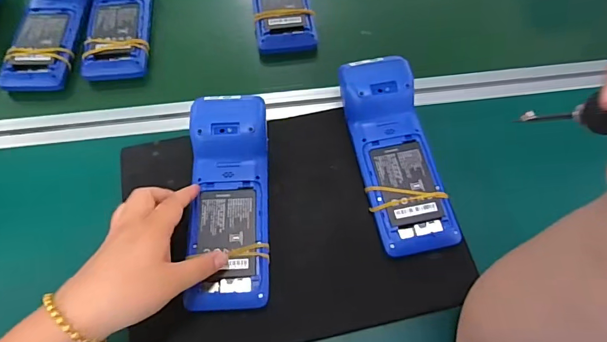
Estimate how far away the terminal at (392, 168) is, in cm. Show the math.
Edges: (366, 59), (425, 251)
Actual size ≈ 21.9 cm
Size in pixels = √((425 - 366)² + (251 - 59)²) = 201 px
Focal length ≈ 410 px
Distance = focal length · actual size / size in pixels = 410 · 21.9 / 201 = 44.7 cm
